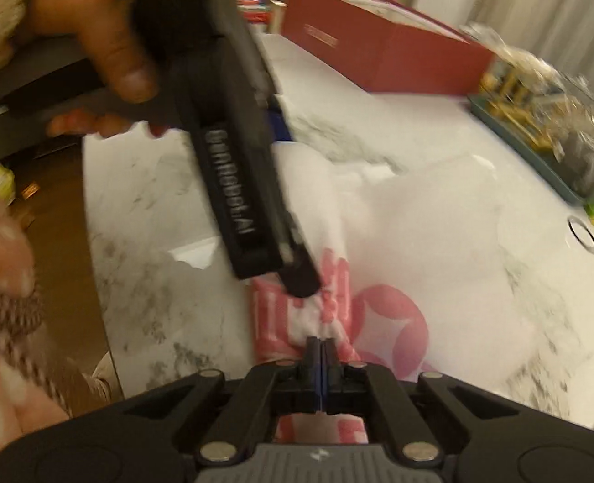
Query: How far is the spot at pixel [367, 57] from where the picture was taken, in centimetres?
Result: Roughly 37.4 centimetres
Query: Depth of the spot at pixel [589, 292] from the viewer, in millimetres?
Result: Roughly 238 millimetres
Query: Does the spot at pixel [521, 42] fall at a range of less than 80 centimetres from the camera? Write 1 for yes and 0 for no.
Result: 0
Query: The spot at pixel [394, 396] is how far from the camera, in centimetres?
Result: Roughly 7.5 centimetres
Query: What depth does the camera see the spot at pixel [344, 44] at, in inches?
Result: Roughly 15.8 inches
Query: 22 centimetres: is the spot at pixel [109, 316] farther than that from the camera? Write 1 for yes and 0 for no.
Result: 0
